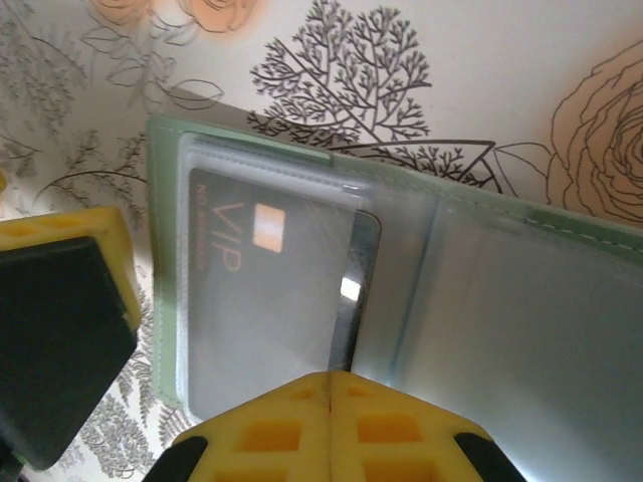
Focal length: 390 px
Q1. What depth does the camera see point (229,420) at in mm?
A1. About 69 mm.

Q2. How much farther into the scene does point (229,396) lie than the card holder located at (522,311) in mm?
A2. About 55 mm.

Q3. Estimate the distance between the camera and point (459,32). Measure in mm.
A3. About 76 mm.

Q4. Where along the depth axis is point (474,273), counting from the camera in mm?
A4. About 83 mm.

Q5. What distance is point (286,305) from the camera at in mm?
A5. About 111 mm.

